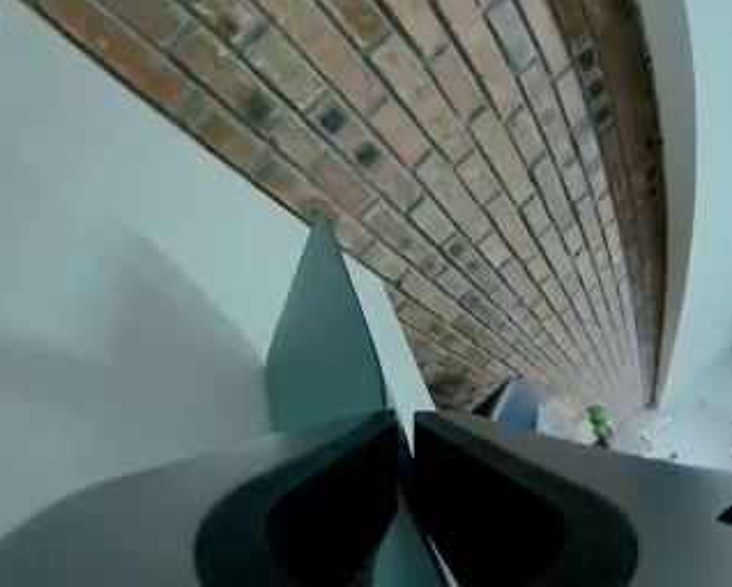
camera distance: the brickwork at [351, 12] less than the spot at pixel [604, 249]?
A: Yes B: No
A: Yes
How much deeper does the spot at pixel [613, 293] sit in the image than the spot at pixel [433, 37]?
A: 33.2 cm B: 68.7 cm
B: 68.7 cm
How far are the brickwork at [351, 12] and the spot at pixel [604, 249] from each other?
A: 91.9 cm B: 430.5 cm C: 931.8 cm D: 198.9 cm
A: 91.9 cm
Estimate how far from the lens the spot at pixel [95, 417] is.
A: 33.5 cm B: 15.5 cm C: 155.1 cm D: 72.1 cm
B: 15.5 cm
